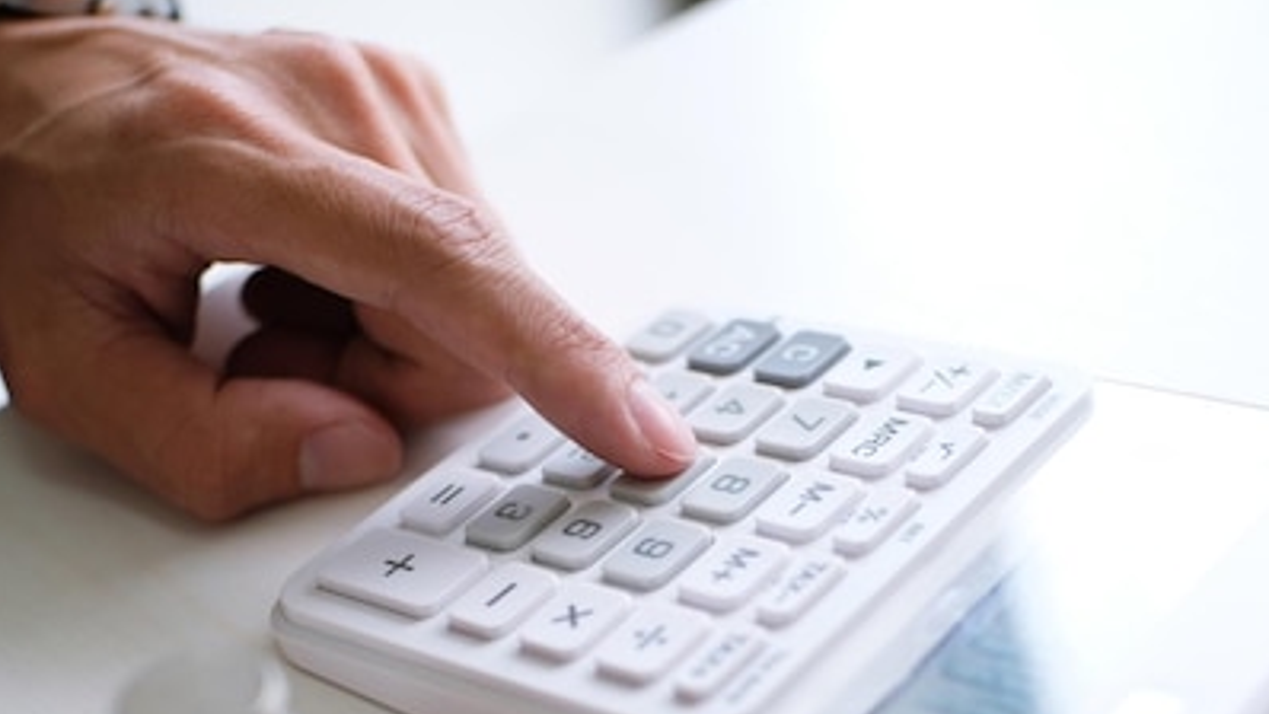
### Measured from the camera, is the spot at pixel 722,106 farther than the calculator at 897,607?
yep

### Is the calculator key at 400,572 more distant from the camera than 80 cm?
nope

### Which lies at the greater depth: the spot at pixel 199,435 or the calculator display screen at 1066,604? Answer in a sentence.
In this photo, of the spot at pixel 199,435 and the calculator display screen at 1066,604, the more distant one is the spot at pixel 199,435.

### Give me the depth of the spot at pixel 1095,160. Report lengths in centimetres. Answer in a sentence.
The z-distance from the camera to the spot at pixel 1095,160 is 46.1 cm.

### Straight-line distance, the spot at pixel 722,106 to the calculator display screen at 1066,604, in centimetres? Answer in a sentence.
In the real scene, the spot at pixel 722,106 and the calculator display screen at 1066,604 are separated by 19.3 cm, point to point.

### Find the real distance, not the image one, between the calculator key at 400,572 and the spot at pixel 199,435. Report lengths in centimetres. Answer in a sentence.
The distance of the calculator key at 400,572 from the spot at pixel 199,435 is about 4.8 cm.

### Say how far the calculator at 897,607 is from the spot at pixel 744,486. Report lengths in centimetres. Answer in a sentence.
The calculator at 897,607 and the spot at pixel 744,486 sit about 3.4 cm from each other.

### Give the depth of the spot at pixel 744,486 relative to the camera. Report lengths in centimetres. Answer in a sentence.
From the lens, the spot at pixel 744,486 is about 36.4 cm away.

